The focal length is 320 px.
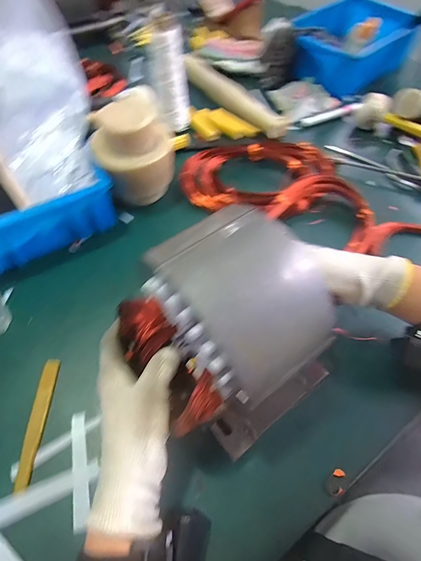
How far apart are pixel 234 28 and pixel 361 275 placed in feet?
2.982

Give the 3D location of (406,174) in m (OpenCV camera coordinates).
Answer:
(0.333, -0.181, 0.544)

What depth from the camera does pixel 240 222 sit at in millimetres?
245

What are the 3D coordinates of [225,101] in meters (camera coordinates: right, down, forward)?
(0.031, -0.372, 0.664)

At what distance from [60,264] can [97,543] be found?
333mm

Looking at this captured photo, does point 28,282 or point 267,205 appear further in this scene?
point 267,205

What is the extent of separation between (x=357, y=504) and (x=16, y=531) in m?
0.369

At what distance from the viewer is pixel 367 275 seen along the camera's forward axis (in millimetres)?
301

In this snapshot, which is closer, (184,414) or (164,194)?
(184,414)

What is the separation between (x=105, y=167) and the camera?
43.0 centimetres

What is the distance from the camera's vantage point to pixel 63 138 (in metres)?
0.434

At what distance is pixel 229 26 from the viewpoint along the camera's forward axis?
2.855 feet

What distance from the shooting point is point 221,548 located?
0.286 meters

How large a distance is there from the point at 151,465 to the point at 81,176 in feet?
1.180

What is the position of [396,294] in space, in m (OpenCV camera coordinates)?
(0.180, 0.014, 0.309)

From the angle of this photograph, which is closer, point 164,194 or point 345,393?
point 345,393

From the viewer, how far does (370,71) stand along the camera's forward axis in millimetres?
675

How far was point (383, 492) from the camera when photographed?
41.2 cm

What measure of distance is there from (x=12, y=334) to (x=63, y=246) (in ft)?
0.435

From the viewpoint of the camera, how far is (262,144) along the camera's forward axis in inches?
22.63

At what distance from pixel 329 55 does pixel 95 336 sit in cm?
70.1

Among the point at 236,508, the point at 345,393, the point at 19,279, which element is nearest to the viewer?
the point at 236,508

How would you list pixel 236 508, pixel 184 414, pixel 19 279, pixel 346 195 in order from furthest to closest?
1. pixel 346 195
2. pixel 19 279
3. pixel 236 508
4. pixel 184 414
